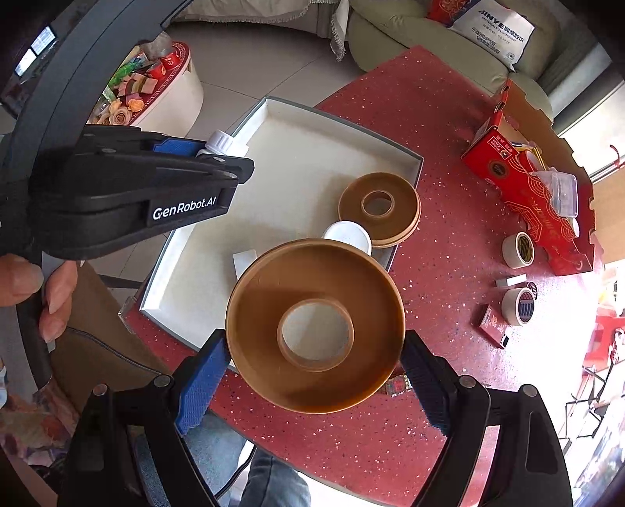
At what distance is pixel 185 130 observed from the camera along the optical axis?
769mm

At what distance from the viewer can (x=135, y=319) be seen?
0.757 ft

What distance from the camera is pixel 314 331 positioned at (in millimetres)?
238

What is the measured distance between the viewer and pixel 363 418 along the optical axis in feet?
0.755

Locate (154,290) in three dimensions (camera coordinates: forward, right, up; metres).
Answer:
(0.212, -0.168, -0.025)

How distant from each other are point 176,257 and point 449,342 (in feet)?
1.084

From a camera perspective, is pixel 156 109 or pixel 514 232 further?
pixel 156 109

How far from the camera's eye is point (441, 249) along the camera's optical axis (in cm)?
26.4

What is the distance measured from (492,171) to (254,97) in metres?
1.091

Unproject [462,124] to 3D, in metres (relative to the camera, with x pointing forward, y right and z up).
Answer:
(0.302, 0.253, 0.245)

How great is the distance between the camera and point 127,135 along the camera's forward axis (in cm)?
9.5

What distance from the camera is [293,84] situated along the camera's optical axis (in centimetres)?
94.0

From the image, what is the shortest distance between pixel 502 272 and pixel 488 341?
0.326 ft

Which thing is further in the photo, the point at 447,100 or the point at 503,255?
the point at 447,100

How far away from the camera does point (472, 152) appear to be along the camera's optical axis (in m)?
0.258

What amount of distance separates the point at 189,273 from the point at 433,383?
9.74 inches

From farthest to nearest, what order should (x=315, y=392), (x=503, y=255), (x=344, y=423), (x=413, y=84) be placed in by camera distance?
(x=413, y=84), (x=503, y=255), (x=344, y=423), (x=315, y=392)

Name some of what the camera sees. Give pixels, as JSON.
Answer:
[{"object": "brown ring dish", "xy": [313, 324]}]
